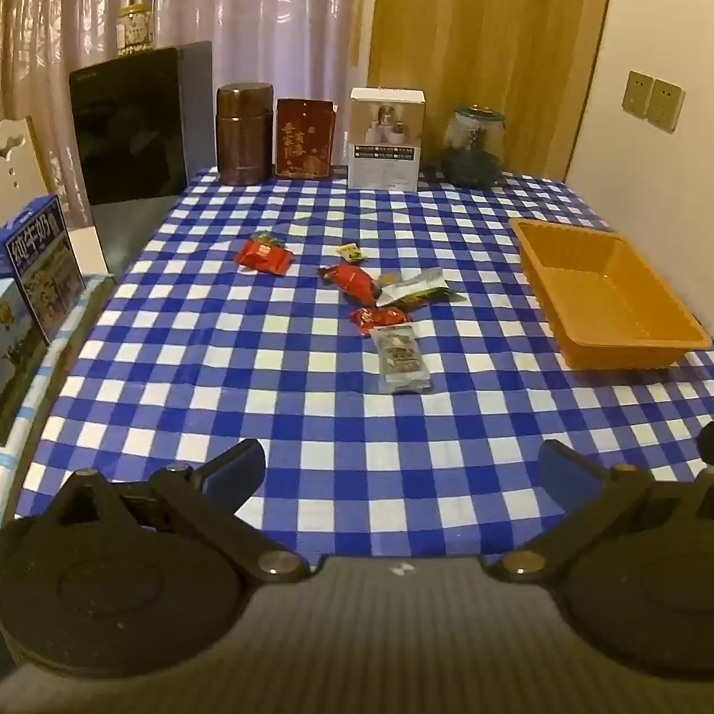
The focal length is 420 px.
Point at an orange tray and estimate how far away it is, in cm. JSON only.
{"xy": [613, 314], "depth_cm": 53.9}
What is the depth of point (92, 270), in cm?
93.3
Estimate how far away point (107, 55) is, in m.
1.12
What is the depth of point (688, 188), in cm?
55.2
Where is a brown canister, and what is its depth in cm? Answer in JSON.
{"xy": [243, 104], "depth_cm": 63.1}
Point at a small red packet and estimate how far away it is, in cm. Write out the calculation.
Pixel: (367, 319)
Edges: (356, 324), (400, 309)
Apparent size = sqrt((400 - 356)^2 + (324 - 309)^2) = 46 px
Actual size ≈ 5.4 cm
Distance = focal length * actual size / apparent size = 420 * 5.4 / 46 = 49.3 cm
